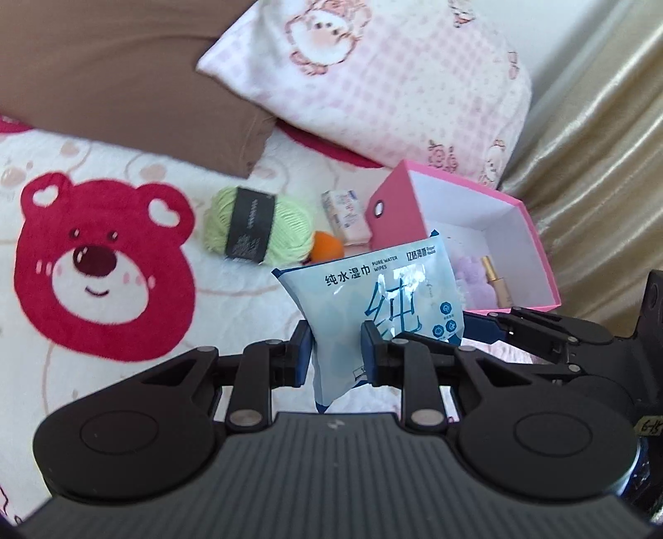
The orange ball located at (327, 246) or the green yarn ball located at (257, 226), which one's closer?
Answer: Between the green yarn ball located at (257, 226) and the orange ball located at (327, 246), the one that comes first in depth is the green yarn ball.
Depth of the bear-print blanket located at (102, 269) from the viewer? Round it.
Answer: The estimated depth of the bear-print blanket located at (102, 269) from the camera is 10 inches.
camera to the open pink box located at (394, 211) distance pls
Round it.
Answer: The camera sees the open pink box located at (394, 211) at a depth of 15 inches.
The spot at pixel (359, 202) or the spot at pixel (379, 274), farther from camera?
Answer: Of the spot at pixel (359, 202) and the spot at pixel (379, 274), the one sitting further away is the spot at pixel (359, 202).
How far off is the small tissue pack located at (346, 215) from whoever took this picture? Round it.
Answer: The depth of the small tissue pack located at (346, 215) is 16 inches.
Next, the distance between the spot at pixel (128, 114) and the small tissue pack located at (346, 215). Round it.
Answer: The actual distance between the spot at pixel (128, 114) and the small tissue pack located at (346, 215) is close to 13 inches.
